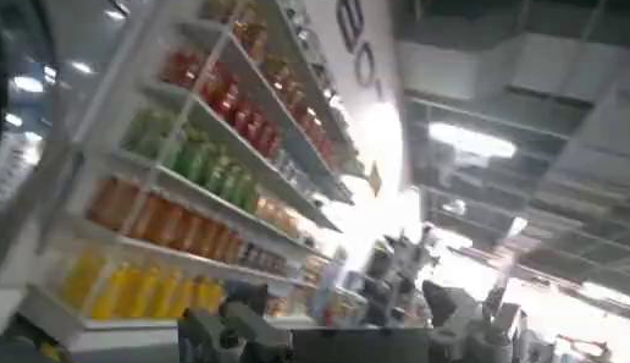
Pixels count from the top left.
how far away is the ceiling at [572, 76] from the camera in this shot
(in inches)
roughly 195.9 in

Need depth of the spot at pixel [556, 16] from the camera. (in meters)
roughly 4.603 m

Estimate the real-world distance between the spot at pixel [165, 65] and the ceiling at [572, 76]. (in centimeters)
roughly 513.1 cm

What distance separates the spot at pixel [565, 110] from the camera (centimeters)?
roughly 581.1 cm

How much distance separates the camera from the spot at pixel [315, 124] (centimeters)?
roughly 299.0 cm

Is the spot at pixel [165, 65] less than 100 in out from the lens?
yes

